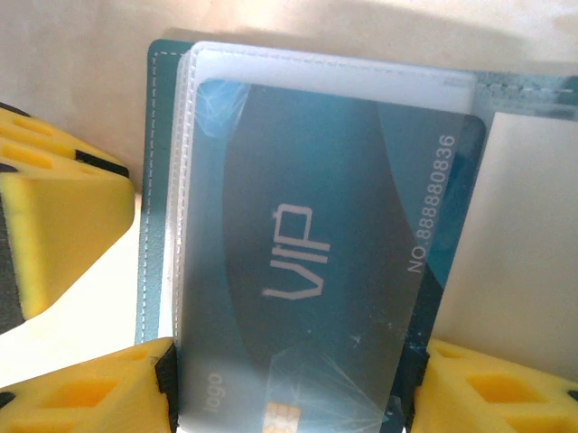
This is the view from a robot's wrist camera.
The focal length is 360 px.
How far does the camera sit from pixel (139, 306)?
The camera sees pixel (139, 306) at a depth of 11.4 cm.

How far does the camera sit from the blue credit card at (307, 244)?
The camera sees the blue credit card at (307, 244) at a depth of 7.1 cm.

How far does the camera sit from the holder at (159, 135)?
The camera sees the holder at (159, 135) at a depth of 10.0 cm.

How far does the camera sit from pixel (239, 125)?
The camera sees pixel (239, 125) at a depth of 6.7 cm.

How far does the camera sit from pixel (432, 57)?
The camera sees pixel (432, 57) at a depth of 8.1 cm.

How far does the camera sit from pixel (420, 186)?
The camera sees pixel (420, 186) at a depth of 6.6 cm.

